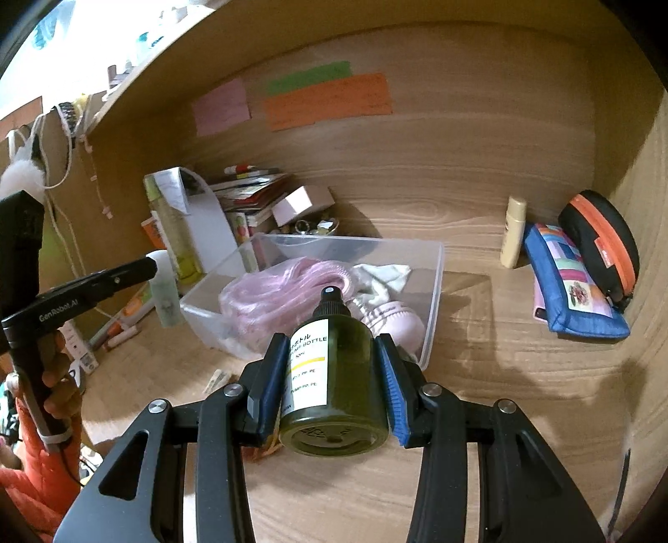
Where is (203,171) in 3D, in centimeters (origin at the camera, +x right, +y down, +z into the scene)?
(-27.4, -23.0, 47.9)

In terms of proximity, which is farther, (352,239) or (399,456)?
(352,239)

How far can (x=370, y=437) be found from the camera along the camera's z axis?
77 millimetres

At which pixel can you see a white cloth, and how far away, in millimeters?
[384, 275], 231 millimeters

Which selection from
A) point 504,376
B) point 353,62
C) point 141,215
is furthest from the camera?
point 141,215

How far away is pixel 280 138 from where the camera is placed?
382mm

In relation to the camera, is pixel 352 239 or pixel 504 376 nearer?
pixel 504 376

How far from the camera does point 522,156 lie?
25.0 centimetres

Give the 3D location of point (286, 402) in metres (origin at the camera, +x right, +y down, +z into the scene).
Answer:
(-0.015, 0.043, 0.081)

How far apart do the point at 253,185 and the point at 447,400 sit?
0.381 meters

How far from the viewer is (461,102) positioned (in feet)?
0.815

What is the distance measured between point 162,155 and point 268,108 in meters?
0.274

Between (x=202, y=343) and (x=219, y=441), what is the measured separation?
11.46 inches

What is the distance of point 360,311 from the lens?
0.213m

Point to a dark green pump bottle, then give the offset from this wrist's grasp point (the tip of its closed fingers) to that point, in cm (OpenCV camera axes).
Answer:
(334,376), offset (0.0, -0.4, -4.7)

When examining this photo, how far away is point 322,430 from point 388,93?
37.4 centimetres

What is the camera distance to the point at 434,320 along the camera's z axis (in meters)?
0.177

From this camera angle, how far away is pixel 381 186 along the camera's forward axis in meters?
0.370

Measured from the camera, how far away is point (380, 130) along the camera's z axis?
319mm
